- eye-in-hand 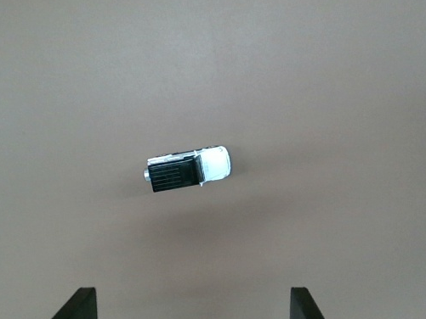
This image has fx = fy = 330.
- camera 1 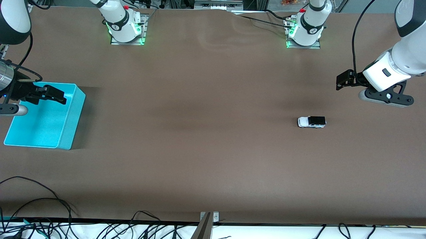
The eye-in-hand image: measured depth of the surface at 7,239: 545 millimetres
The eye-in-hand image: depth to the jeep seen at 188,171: 467 millimetres
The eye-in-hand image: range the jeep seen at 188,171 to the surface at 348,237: 309 millimetres
